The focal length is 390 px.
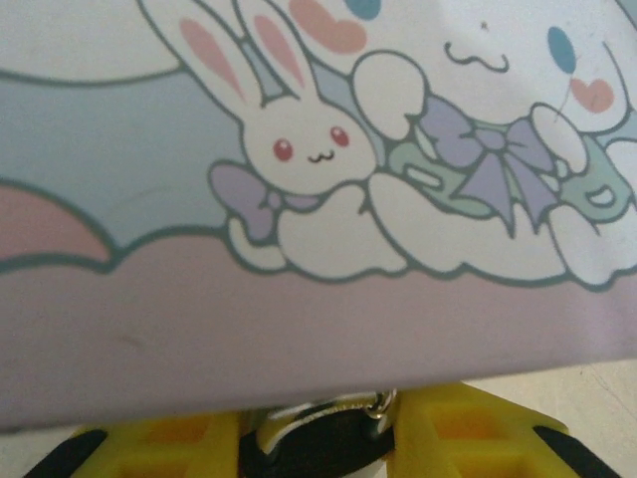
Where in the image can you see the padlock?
(317, 442)

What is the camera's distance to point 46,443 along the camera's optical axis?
0.083 m

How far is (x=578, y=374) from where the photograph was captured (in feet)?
0.461

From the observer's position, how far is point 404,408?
71 millimetres

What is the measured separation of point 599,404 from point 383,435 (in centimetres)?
11.4

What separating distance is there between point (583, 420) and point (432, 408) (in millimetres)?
104

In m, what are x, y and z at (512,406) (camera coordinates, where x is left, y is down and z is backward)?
(-0.036, 0.030, -0.069)

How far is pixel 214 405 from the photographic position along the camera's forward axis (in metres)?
0.066

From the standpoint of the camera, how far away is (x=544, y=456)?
0.055 meters

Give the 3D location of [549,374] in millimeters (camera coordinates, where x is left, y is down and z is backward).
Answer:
(-83, 47, -136)

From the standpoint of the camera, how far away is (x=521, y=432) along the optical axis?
61 mm

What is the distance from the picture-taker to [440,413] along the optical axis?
70 mm

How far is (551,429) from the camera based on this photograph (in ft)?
0.204
